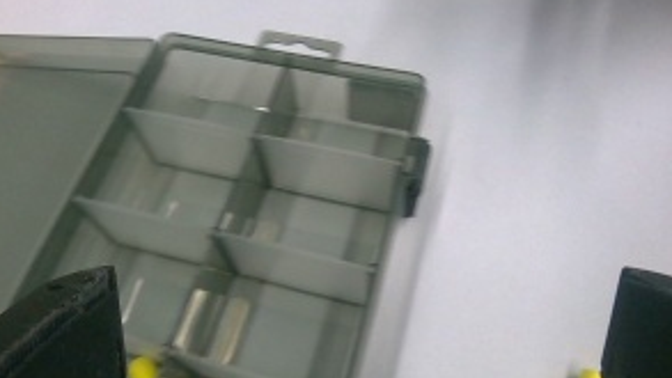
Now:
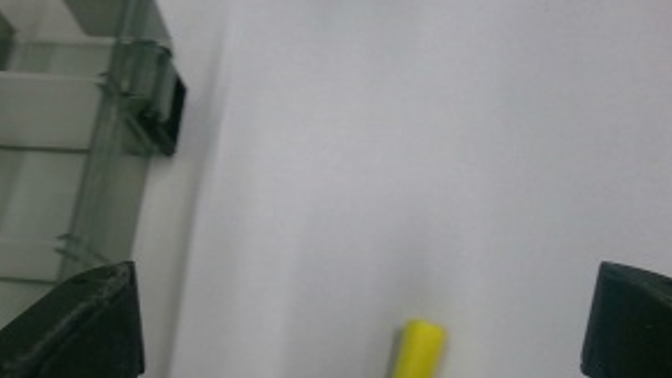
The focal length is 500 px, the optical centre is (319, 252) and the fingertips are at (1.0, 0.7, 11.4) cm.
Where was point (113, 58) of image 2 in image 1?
[405, 148]
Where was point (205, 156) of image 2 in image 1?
[430, 222]
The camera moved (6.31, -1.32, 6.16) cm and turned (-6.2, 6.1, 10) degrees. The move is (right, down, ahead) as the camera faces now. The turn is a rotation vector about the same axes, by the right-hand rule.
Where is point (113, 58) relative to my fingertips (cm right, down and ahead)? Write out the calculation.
Same point in image 1: (405, 148)
Lens distortion: small
Corrected for the turn = (405, 148) rotated by (6.2, -6.1, -10) degrees = (329, 83)
Shift in x = 329 − 113 = 216 px
Pixels from centre = 329 − 319 = 10 px
Depth = (focal length × move right − pixels from centre × move ahead) / shift = (500 × 6.31 − 10 × 6.16) / 216 = (3155 − 61.6) / 216 = 3093.4 / 216 = 14.3 cm
Right of the camera = (x − centre x) × depth / focal length = (113 − 319) × 14.3 / 500 = -5.9 cm
Down from the camera = (y − centre y) × depth / focal length = (58 − 252) × 14.3 / 500 = -5.5 cm
From the fingertips = (right, down, depth) − fingertips = (-5.9, -5.5, 14.3) − (1.0, 0.7, 11.4) = (-6.9, -6.2, 2.9) cm
Between the fingers? no
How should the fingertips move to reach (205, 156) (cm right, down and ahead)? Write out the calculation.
Same point in image 1: (430, 222)
Lens distortion: small
Corrected for the turn = (430, 222) rotated by (6.2, -6.1, -10) degrees = (365, 154)
Shift in x = 365 − 205 = 160 px
Pixels from centre = 365 − 319 = 46 px
Depth = (focal length × move right − pixels from centre × move ahead) / shift = (500 × 6.31 − 46 × 6.16) / 160 = (3155 − 283.36) / 160 = 2871.64 / 160 = 17.9 cm
Right of the camera = (x − centre x) × depth / focal length = (205 − 319) × 17.9 / 500 = -4.1 cm
Down from the camera = (y − centre y) × depth / focal length = (156 − 252) × 17.9 / 500 = -3.4 cm
From the fingertips = (right, down, depth) − fingertips = (-4.1, -3.4, 17.9) − (1.0, 0.7, 11.4) = (-5.1, -4.1, 6.5) cm
Between the fingers? no
